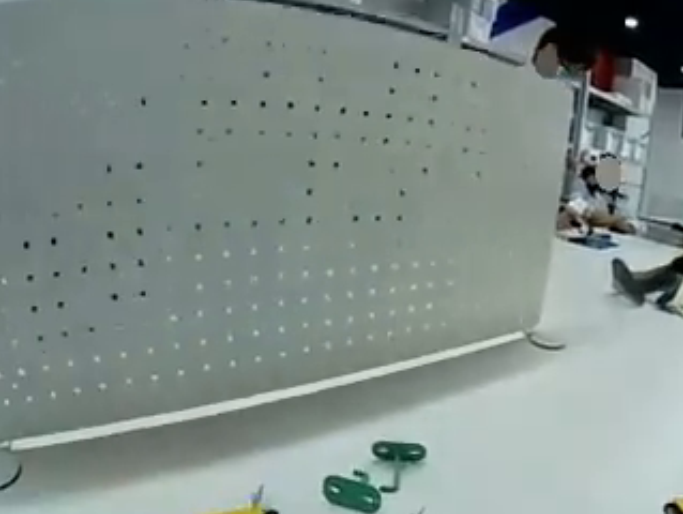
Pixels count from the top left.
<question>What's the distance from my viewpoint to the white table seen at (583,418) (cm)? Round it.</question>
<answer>40 cm</answer>
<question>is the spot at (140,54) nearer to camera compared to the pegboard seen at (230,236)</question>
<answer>yes</answer>
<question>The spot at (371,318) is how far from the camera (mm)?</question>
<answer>480 mm</answer>
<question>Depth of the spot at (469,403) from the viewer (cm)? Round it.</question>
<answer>44 cm</answer>
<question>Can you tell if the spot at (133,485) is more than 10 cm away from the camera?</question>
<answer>yes</answer>
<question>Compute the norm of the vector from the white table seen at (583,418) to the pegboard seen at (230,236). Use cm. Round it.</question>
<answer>39 cm</answer>
